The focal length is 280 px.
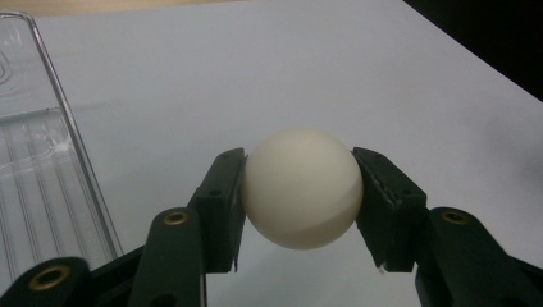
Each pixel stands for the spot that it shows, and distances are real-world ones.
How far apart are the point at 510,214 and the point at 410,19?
354 millimetres

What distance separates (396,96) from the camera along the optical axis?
0.33 meters

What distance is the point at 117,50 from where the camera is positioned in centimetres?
25.5

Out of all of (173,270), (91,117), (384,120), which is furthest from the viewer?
(384,120)

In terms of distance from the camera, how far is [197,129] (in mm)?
229

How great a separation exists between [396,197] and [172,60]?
0.26m

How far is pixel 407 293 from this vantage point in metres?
0.20

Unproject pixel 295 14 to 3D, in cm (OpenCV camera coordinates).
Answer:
(3.2, -19.2, 38.1)

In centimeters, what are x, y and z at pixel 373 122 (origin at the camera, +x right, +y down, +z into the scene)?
(10.7, -3.4, 29.4)

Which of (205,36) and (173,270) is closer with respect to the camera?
(173,270)

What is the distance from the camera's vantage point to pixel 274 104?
270 mm

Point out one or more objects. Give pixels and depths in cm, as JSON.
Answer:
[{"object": "white ball", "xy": [302, 188], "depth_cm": 6.9}]

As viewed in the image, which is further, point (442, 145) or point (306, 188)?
point (442, 145)

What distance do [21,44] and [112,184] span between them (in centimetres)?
15.9

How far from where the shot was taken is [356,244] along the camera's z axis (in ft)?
0.68

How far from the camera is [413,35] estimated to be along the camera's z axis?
1.450 feet

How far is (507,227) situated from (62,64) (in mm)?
422

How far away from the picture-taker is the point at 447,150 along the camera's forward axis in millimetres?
299
